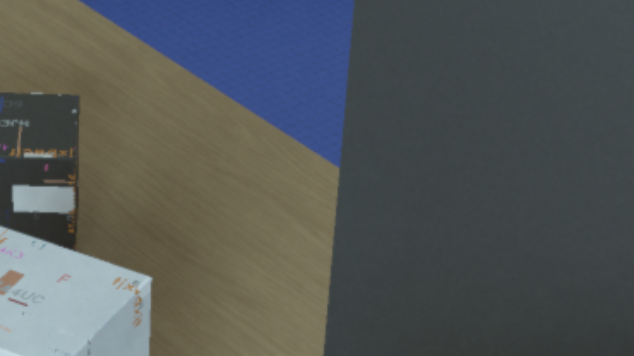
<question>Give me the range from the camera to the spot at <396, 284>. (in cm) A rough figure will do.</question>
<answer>85</answer>
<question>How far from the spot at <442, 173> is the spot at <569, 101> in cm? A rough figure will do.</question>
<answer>6</answer>
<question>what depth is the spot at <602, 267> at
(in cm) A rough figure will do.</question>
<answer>80</answer>
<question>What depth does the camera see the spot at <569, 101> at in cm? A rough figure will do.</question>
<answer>78</answer>
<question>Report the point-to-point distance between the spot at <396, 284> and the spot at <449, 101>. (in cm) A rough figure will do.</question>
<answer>9</answer>
